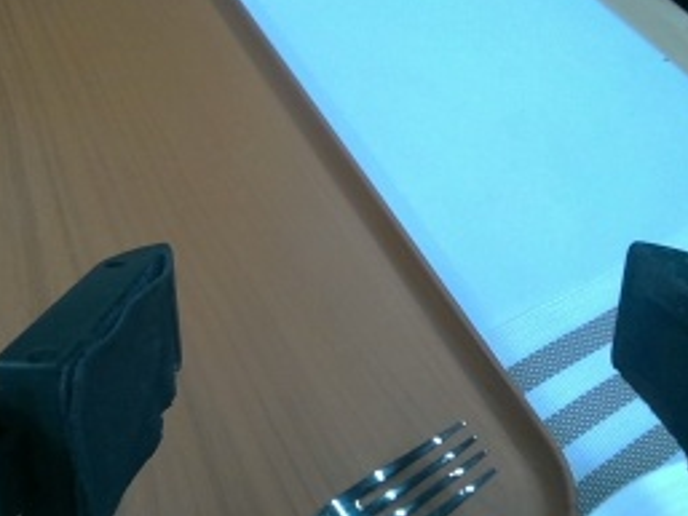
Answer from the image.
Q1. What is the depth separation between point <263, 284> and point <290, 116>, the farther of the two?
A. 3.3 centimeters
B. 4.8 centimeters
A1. B. 4.8 centimeters

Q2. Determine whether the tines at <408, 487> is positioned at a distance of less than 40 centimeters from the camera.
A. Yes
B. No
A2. A. Yes

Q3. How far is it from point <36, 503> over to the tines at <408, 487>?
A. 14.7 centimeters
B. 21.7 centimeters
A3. A. 14.7 centimeters

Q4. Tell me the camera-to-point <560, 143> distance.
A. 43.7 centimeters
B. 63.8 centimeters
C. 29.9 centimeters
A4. C. 29.9 centimeters

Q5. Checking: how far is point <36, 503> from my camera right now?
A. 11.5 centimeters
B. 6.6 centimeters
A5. B. 6.6 centimeters

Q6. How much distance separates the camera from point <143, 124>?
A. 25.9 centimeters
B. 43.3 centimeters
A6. A. 25.9 centimeters

